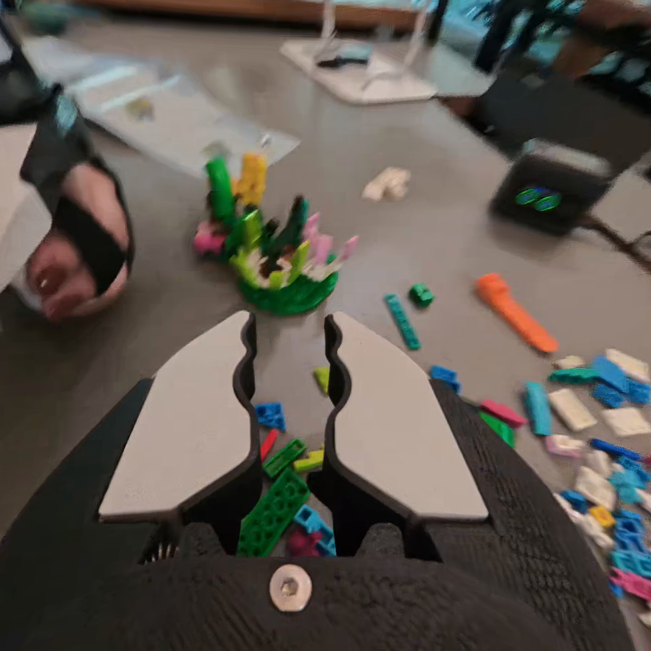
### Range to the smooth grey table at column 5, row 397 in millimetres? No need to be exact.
167 millimetres

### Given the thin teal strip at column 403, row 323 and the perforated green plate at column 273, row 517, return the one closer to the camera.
The perforated green plate

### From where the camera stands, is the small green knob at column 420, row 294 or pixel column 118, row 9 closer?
The small green knob at column 420, row 294

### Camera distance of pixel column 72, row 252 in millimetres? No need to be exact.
129 millimetres

